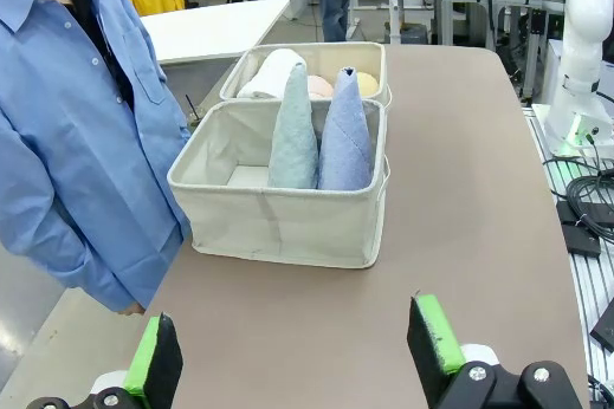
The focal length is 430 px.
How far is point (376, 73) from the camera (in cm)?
81.6
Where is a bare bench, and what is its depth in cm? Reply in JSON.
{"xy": [461, 199], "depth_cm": 62.5}
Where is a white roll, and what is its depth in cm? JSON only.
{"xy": [271, 76], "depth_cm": 76.4}
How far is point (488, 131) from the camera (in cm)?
74.0
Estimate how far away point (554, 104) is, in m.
0.876
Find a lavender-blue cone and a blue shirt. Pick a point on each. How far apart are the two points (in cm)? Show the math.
Lavender-blue cone: pixel (346, 136), depth ~ 57.8 cm
Blue shirt: pixel (46, 116), depth ~ 48.0 cm
Offset in the image plane ~ 38.1 cm
Depth offset = 57.8 - 48.0 = 9.8 cm
Straight-line distance = sqrt(offset in the image plane**2 + depth offset**2) = sqrt(38.1**2 + 9.8**2) = 39.3 cm
